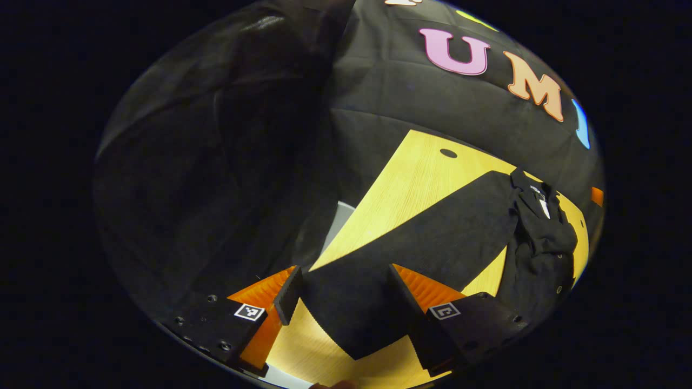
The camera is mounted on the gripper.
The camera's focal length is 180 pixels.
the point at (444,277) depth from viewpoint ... 14.9 cm
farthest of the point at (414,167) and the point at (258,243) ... The point at (258,243)
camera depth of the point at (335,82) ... 66.3 cm
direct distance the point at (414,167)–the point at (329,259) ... 26.7 cm
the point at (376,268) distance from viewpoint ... 16.5 cm
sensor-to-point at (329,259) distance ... 17.5 cm
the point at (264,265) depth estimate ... 52.5 cm
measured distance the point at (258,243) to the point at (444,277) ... 51.3 cm
